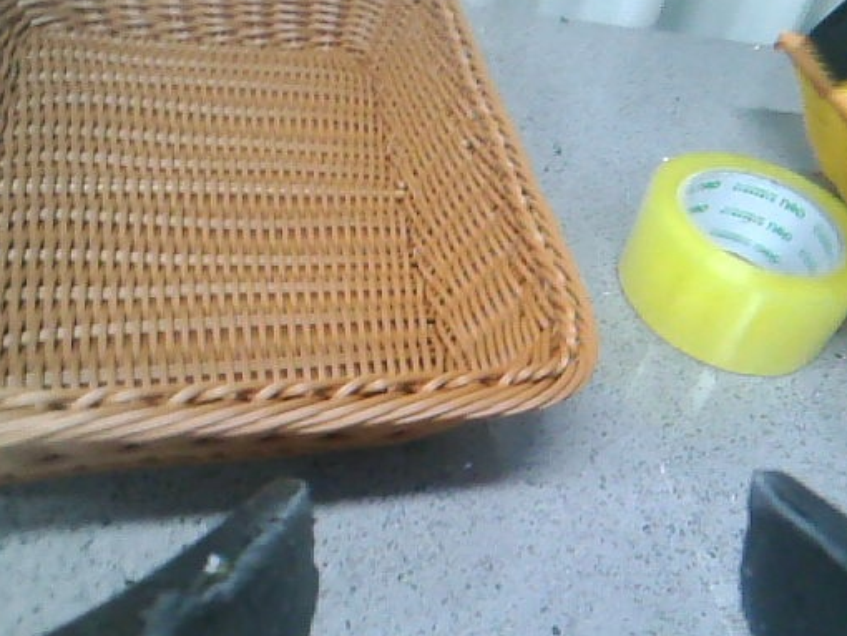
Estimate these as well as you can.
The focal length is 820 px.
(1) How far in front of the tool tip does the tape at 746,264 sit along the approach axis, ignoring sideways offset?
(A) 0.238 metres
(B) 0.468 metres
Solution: (A) 0.238 metres
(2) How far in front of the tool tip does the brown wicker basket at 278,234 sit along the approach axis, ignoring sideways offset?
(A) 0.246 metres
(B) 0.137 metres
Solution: (A) 0.246 metres
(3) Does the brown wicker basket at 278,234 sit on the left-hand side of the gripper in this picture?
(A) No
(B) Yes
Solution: (B) Yes
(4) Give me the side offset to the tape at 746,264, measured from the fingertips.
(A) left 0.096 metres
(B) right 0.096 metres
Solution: (B) right 0.096 metres
